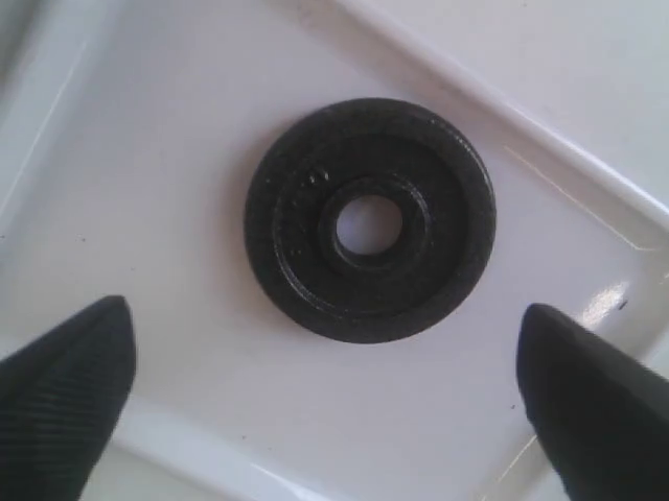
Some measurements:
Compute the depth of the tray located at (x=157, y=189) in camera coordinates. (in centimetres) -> roughly 19.5cm
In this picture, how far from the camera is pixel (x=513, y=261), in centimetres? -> roughly 20.8cm
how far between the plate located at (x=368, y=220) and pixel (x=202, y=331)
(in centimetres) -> roughly 7.9cm
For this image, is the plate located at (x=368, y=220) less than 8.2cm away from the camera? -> no
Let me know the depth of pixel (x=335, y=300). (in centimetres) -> roughly 20.1cm
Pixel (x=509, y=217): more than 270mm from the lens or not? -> no
